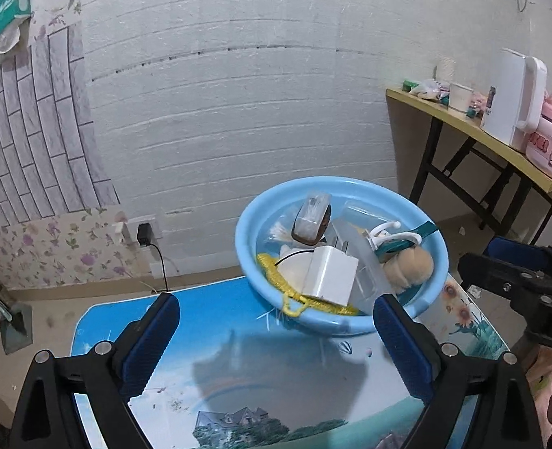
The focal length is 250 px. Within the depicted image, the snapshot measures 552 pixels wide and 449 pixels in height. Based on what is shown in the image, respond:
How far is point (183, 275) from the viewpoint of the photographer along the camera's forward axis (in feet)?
3.028

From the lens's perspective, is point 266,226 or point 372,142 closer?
point 266,226

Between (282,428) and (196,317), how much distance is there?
0.170 metres

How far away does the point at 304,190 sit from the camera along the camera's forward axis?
14.13 inches

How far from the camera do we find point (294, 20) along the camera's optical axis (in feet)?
1.583

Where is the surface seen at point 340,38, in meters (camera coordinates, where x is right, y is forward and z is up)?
(0.182, 0.535, 0.517)

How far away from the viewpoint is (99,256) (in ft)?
2.519

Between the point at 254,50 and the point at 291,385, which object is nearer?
the point at 291,385

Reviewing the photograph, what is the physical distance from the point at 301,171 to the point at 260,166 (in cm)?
13.5

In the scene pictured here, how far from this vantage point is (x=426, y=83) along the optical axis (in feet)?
1.834

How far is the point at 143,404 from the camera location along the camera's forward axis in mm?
188

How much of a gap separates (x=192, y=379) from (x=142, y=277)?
799 millimetres

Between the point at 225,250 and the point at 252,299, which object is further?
the point at 225,250

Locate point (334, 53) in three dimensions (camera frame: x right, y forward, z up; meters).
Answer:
(0.162, 0.562, 0.475)

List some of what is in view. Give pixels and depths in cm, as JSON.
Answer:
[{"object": "printed table mat", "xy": [233, 380], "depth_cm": 22.5}]

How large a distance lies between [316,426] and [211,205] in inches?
27.08

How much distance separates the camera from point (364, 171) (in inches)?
33.09

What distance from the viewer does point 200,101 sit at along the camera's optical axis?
569 millimetres
